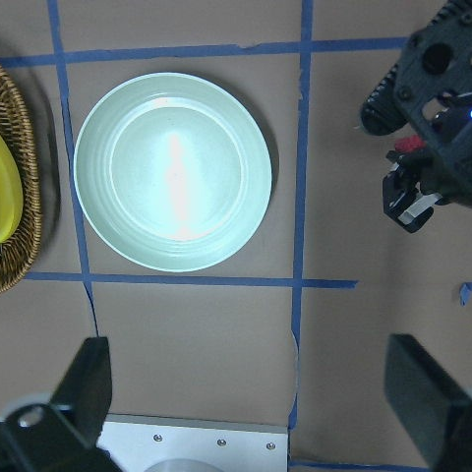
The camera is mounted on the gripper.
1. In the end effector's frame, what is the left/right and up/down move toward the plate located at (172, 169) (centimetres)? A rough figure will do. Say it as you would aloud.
Left six centimetres; up four centimetres.
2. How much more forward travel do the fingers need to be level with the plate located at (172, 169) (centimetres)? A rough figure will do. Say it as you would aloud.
Thirty-two centimetres.
